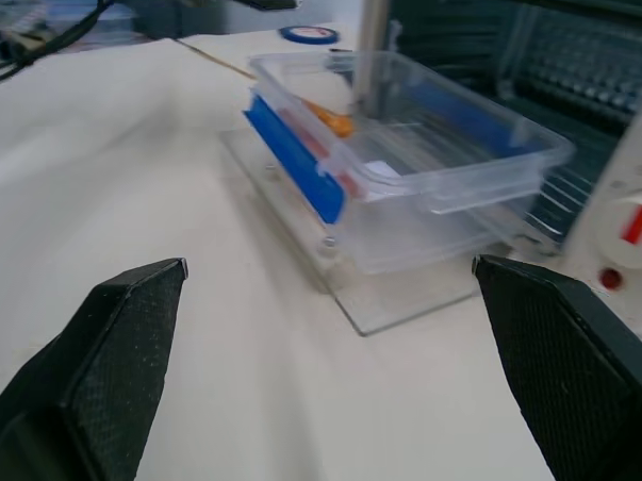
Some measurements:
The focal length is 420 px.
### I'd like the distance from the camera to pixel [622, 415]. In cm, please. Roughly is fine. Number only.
6

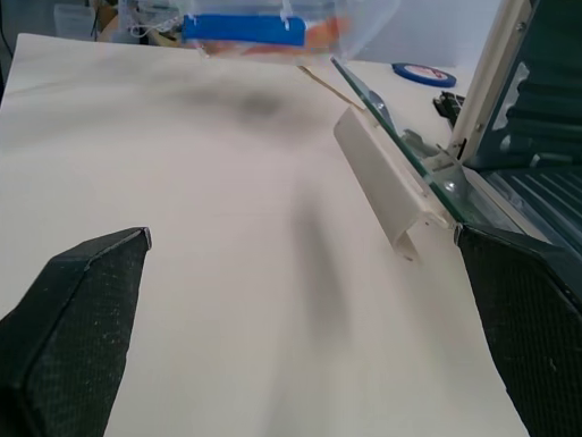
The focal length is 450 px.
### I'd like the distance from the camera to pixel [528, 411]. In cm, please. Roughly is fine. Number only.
8

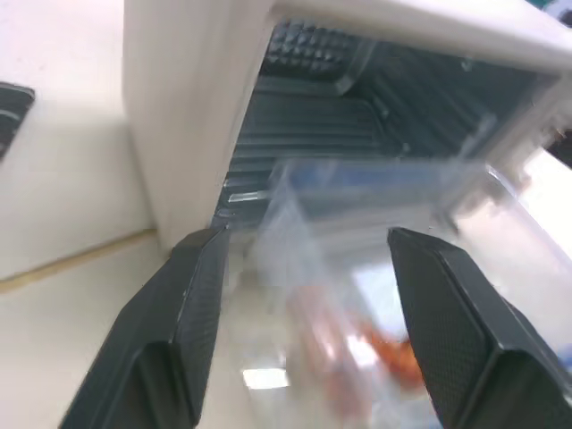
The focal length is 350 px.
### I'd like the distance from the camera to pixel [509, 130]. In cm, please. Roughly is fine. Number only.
28

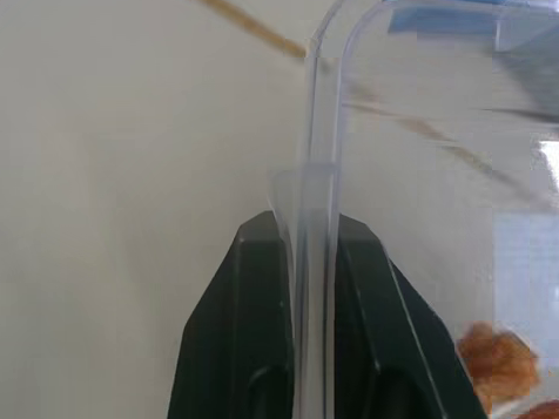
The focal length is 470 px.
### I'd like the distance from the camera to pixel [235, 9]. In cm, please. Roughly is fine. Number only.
24

